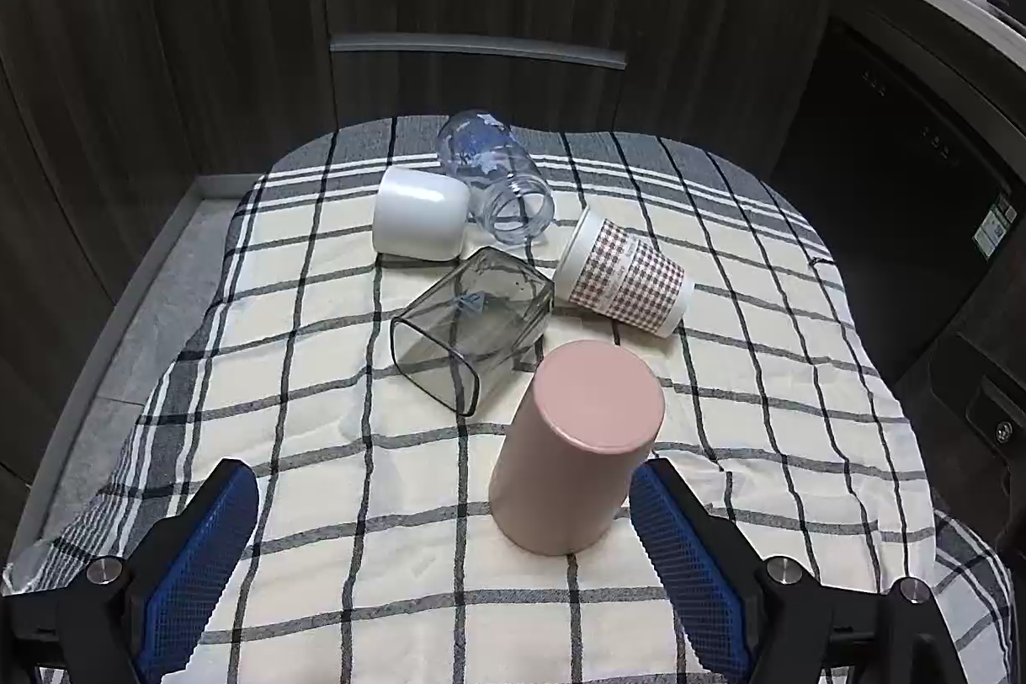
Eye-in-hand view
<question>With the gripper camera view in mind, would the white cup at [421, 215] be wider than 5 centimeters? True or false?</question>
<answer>True.</answer>
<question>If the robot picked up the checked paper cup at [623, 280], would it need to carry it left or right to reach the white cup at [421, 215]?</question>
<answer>Left.</answer>
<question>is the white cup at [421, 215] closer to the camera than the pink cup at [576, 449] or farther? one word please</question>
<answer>Farther.</answer>
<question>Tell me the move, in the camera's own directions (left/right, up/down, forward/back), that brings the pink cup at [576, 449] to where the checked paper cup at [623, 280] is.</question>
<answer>7 centimeters right, 8 centimeters up, 14 centimeters forward.</answer>
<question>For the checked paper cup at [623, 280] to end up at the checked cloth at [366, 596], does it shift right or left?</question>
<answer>Left.</answer>
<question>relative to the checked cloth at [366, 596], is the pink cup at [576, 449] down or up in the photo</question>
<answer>Up.</answer>
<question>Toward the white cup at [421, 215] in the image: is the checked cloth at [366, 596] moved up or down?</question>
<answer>Up.</answer>
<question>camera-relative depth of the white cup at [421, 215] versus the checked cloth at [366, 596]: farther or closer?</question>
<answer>Farther.</answer>
